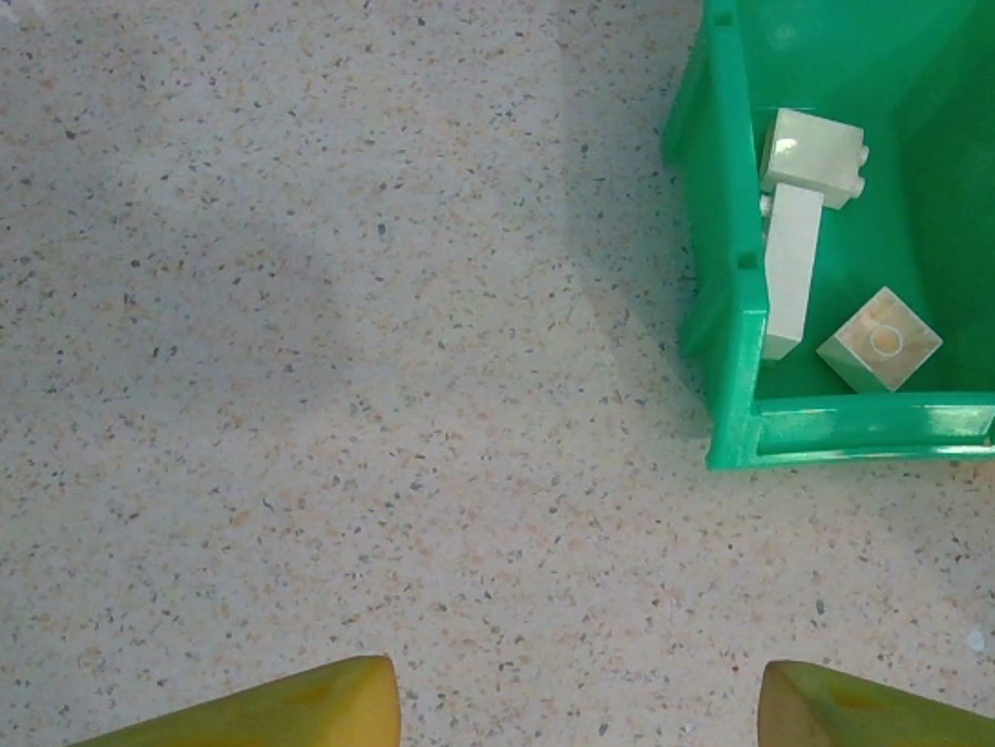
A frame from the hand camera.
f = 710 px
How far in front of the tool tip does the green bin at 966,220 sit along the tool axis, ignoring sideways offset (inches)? Something like 8.8 inches.
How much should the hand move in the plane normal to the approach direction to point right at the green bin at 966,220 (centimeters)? The sideways and vertical offset from the gripper's axis to the green bin at 966,220 is 15.2 centimeters to the right and 2.3 centimeters up.
